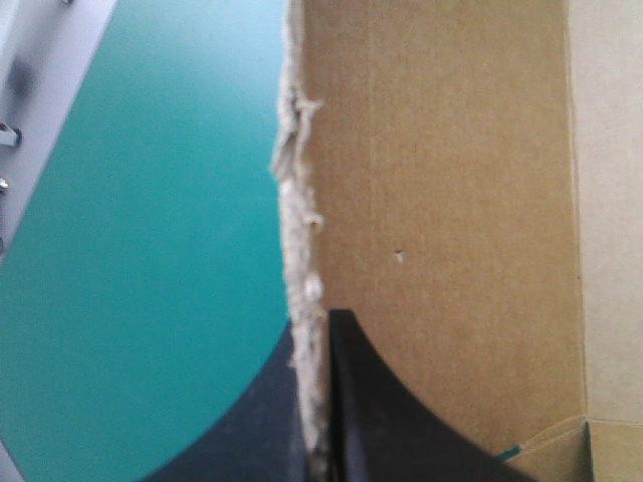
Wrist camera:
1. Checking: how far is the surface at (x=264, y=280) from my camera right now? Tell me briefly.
385 millimeters, roughly.
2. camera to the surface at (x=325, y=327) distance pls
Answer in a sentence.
It's 105 millimeters away.
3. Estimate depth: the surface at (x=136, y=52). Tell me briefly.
478 millimeters or so.
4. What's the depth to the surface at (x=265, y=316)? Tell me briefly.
382 millimeters from the camera.
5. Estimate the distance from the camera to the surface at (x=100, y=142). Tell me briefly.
Approximately 493 millimeters.
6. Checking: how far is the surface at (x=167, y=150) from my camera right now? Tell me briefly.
Maybe 448 millimeters.
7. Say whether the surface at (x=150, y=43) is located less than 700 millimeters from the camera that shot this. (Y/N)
Y
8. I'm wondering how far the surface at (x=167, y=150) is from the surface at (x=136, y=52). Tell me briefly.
About 108 millimeters.
